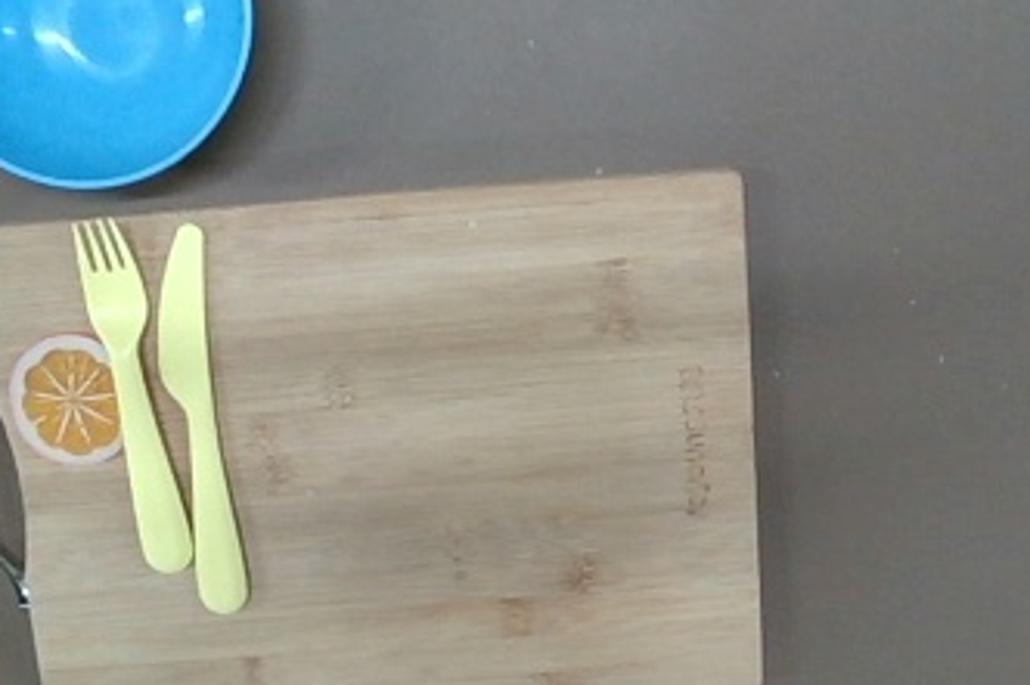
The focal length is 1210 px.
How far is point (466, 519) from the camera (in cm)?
53.4
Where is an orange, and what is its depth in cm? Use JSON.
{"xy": [63, 388], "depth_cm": 52.0}
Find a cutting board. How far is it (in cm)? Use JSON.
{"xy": [485, 388], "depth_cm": 52.4}
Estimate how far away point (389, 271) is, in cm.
51.5
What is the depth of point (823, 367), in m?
0.538
